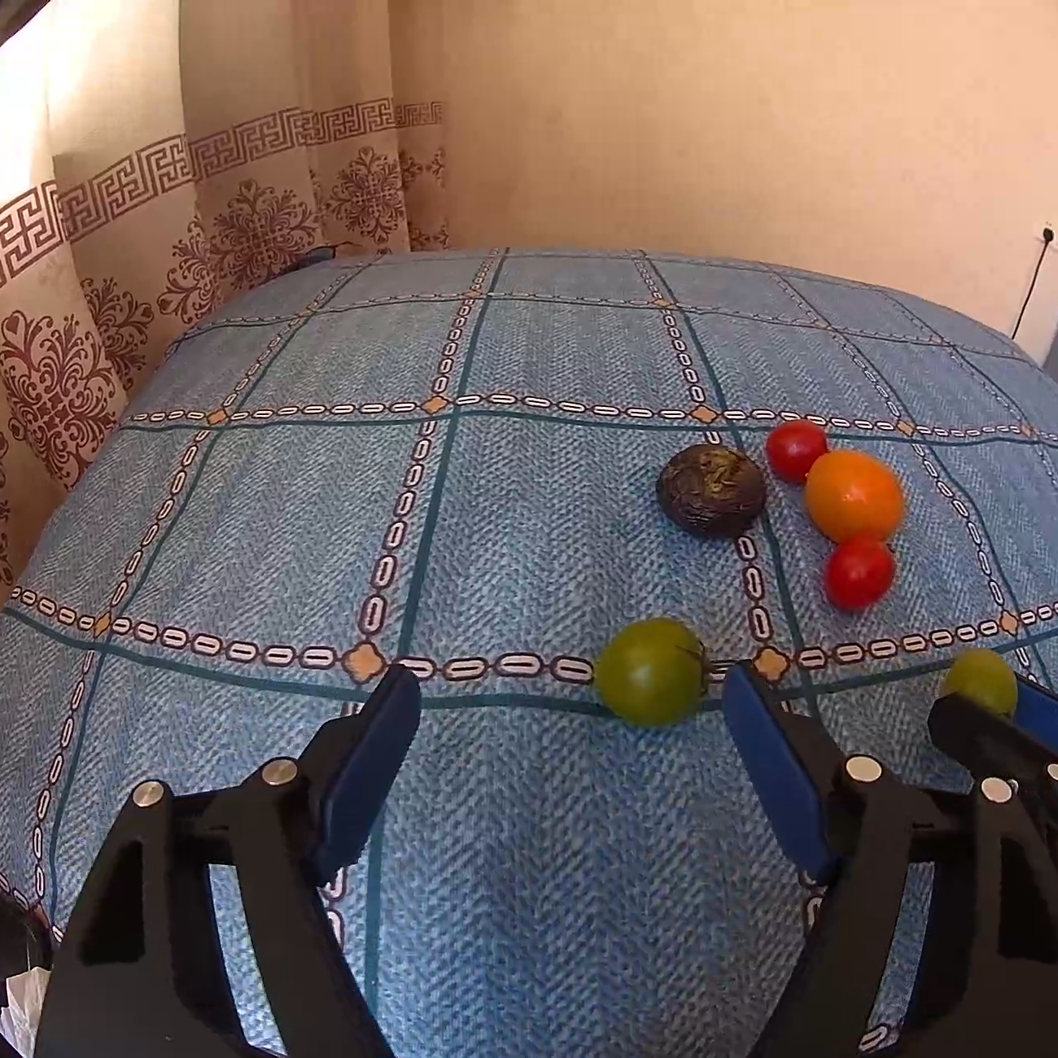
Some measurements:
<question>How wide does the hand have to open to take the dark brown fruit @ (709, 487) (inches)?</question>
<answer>Around 1.4 in.</answer>
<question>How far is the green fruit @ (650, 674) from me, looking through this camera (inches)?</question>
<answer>Around 4.7 in.</answer>
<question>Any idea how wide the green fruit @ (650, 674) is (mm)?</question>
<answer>Around 28 mm.</answer>
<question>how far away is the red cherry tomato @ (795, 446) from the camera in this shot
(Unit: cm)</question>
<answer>Around 19.0 cm.</answer>
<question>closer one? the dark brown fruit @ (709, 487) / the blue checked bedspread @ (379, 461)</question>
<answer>The dark brown fruit.</answer>
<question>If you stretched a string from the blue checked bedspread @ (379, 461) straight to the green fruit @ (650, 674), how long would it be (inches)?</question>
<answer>Around 5.6 in.</answer>
